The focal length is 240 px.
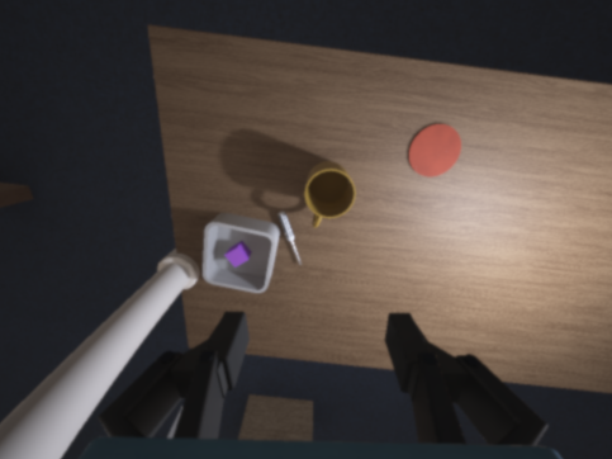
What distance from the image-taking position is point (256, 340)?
65.8 cm

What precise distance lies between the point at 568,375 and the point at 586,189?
1.868 ft

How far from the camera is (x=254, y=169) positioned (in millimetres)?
469

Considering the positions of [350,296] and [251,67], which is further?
[350,296]

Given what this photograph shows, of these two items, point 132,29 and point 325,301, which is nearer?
point 325,301

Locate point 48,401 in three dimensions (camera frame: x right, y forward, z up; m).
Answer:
(-0.264, 0.247, -0.176)

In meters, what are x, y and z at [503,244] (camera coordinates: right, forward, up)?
(0.430, 0.510, -0.032)

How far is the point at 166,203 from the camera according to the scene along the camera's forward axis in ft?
4.720

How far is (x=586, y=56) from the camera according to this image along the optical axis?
3.475ft

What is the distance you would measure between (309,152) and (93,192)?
5.288 ft

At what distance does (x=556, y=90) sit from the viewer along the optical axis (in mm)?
393

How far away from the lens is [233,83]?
0.411 m

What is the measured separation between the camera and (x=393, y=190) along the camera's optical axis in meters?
0.474

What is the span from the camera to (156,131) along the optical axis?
1275mm

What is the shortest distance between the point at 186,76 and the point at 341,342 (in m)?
0.692

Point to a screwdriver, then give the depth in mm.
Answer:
(288, 231), 503 mm

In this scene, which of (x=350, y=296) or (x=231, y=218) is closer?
(x=231, y=218)

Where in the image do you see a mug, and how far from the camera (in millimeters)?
(328, 192), 477 millimeters

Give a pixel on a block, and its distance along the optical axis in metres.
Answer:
[238,254], 0.504 metres

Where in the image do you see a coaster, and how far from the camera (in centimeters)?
[435,150], 43.6 centimeters

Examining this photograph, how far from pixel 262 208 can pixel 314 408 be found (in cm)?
240.1
